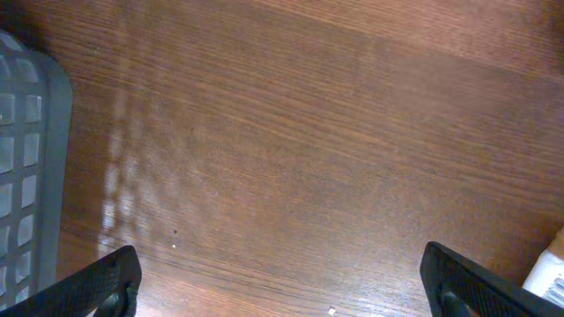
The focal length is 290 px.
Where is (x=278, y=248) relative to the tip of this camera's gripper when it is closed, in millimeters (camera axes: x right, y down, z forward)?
(-3, 55, 187)

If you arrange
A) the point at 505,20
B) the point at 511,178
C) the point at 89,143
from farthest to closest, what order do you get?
the point at 89,143
the point at 511,178
the point at 505,20

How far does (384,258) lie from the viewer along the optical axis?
0.899 ft

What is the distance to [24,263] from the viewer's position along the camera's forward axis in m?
0.252

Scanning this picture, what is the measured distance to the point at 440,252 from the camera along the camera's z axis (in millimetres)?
85

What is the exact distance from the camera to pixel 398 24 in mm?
236

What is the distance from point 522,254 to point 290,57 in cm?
27.8

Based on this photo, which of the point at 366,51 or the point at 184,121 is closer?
the point at 366,51

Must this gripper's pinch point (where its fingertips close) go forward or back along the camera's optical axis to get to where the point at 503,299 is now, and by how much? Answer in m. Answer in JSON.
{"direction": "back", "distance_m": 0.033}

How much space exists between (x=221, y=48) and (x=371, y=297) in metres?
0.276

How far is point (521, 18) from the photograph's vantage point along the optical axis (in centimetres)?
22.8

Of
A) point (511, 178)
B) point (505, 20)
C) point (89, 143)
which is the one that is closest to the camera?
point (505, 20)

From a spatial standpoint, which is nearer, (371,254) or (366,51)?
(366,51)

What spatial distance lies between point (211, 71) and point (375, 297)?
26.8 centimetres

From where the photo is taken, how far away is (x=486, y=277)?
0.070 meters

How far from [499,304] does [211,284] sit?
282mm

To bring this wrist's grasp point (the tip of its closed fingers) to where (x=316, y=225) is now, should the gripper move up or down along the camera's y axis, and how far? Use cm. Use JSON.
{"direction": "down", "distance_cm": 3.0}

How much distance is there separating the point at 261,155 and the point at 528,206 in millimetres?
244

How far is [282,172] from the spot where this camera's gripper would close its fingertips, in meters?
0.174

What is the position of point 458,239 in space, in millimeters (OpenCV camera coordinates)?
(164, 75, 264)

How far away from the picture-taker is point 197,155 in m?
0.273

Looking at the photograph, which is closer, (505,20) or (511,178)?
(505,20)

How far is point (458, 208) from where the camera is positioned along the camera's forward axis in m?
0.259

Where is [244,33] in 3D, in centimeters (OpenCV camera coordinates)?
(-3.4, -11.0, 24.9)

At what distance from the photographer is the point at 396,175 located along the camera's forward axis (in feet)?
0.850

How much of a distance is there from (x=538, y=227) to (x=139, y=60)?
0.393 m

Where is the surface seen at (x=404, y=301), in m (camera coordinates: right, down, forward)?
(0.120, 0.141, 0.280)
